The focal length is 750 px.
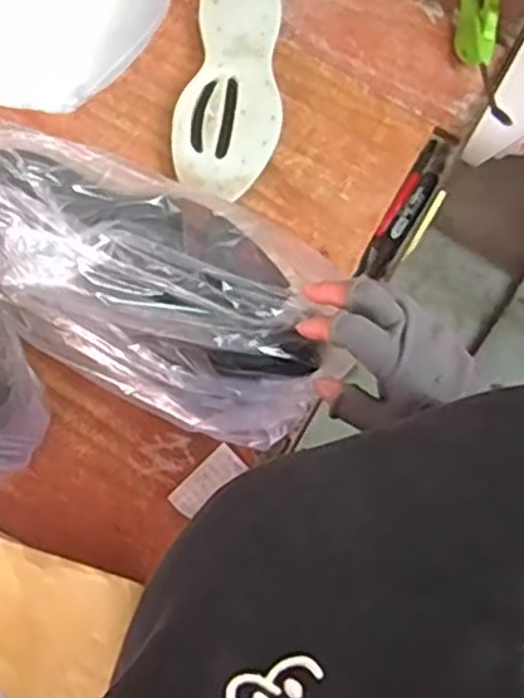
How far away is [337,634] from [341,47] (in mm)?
701

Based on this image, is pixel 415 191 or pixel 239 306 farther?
pixel 415 191

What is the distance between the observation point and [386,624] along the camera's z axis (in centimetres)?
24.3

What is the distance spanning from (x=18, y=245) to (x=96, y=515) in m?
0.27

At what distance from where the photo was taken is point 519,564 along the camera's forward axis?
0.833 ft

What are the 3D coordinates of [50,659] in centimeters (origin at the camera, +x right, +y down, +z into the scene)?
(-17.1, 24.7, 59.8)

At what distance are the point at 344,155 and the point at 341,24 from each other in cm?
15.9

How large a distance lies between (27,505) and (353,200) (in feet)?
1.40

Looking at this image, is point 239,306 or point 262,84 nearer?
point 239,306

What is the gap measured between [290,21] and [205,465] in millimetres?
482

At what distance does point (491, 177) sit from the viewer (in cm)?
161.6

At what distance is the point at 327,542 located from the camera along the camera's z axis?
10.80 inches

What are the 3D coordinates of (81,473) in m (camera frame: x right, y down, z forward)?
(-0.160, 0.108, 0.648)

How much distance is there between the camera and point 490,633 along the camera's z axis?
23.5 cm

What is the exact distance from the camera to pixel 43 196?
0.49m

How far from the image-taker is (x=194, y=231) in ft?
1.70

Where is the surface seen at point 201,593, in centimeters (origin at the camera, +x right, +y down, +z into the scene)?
(-2.3, 8.5, 27.1)

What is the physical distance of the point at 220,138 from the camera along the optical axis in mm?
727

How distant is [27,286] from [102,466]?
234 millimetres

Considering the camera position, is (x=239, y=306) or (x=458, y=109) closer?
(x=239, y=306)

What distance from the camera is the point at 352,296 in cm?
48.1
